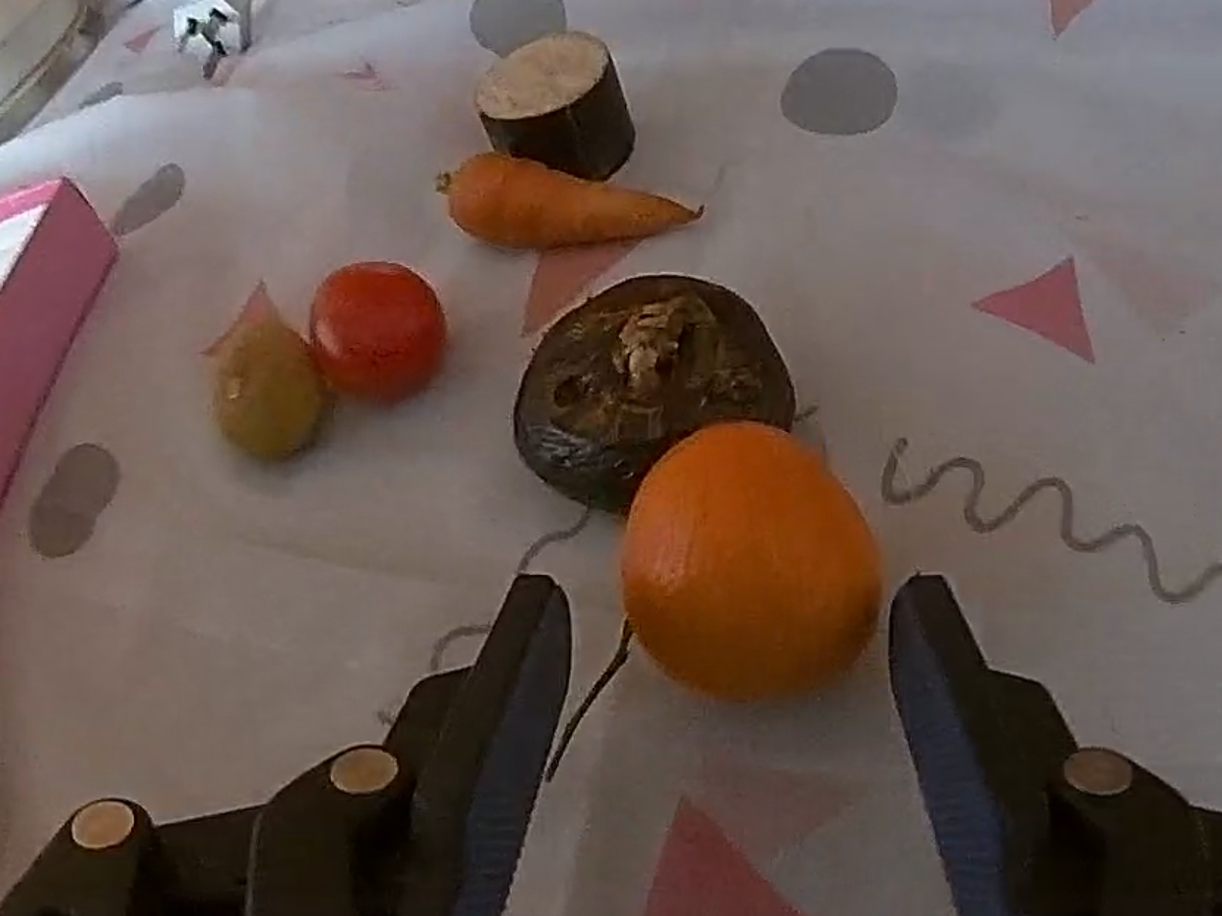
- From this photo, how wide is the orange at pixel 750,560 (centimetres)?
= 3.5
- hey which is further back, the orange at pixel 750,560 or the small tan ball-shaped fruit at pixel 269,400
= small tan ball-shaped fruit
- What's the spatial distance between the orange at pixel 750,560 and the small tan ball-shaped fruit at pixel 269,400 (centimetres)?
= 11.0
